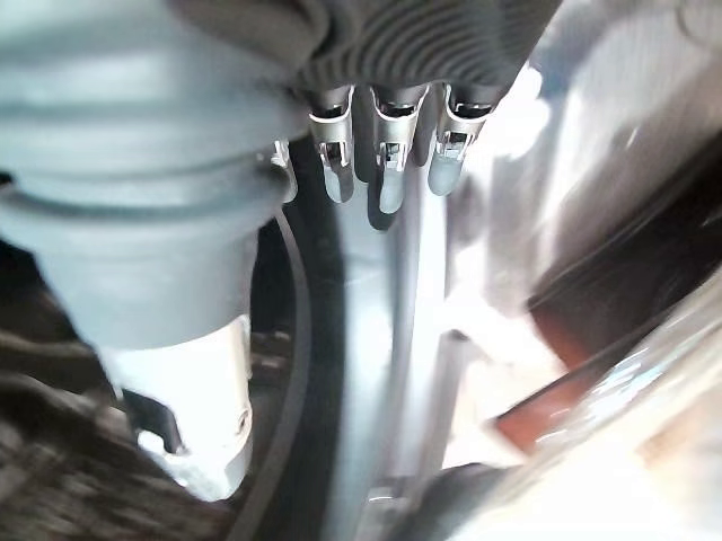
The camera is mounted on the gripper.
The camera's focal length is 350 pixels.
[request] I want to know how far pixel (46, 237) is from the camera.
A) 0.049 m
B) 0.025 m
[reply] A)
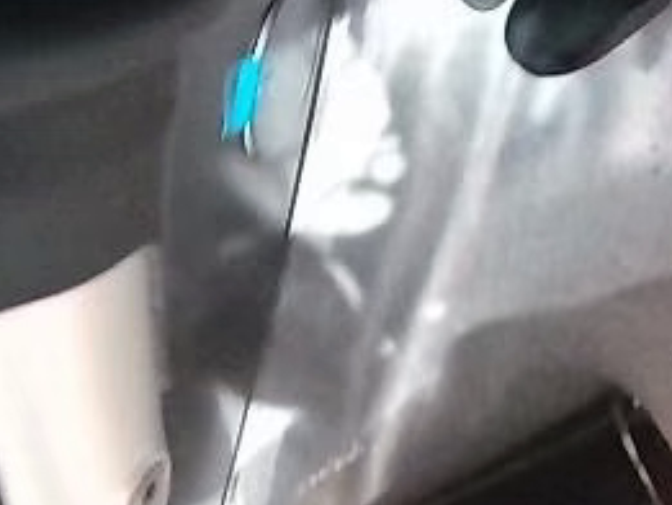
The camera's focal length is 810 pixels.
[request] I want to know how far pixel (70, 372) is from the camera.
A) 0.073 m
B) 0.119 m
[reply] A)
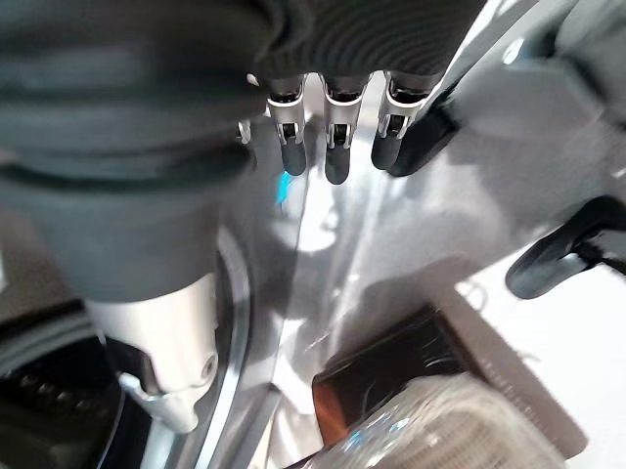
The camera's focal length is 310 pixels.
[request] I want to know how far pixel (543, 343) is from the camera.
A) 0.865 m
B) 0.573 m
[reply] B)
